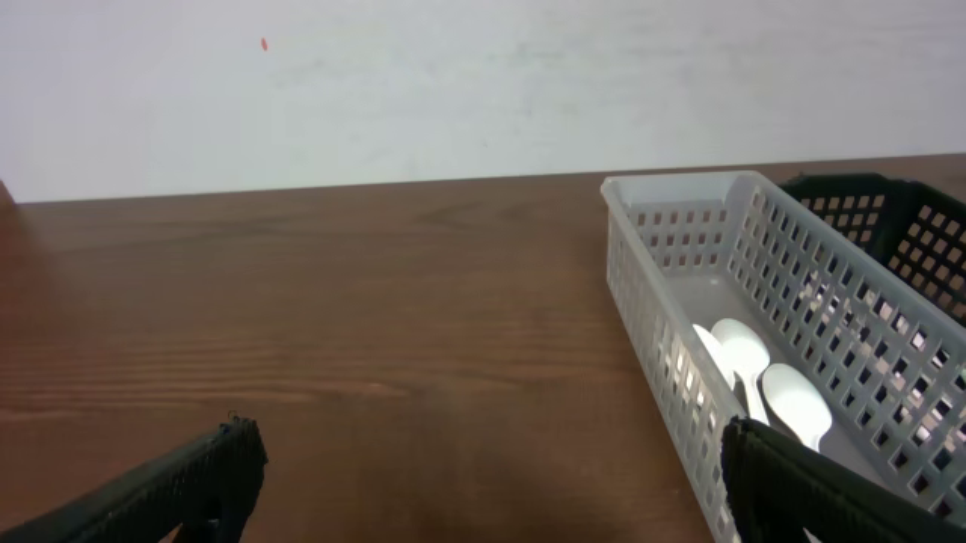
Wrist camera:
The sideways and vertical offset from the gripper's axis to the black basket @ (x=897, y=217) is 319 mm right and 56 mm down.
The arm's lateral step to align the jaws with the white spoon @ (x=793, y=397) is 186 mm right.
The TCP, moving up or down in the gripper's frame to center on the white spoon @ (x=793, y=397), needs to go 125 mm down.
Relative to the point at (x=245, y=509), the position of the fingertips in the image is higher.
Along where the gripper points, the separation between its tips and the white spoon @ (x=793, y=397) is 160 mm.
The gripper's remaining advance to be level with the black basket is 287 mm.
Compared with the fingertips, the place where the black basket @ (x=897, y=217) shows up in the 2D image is higher.
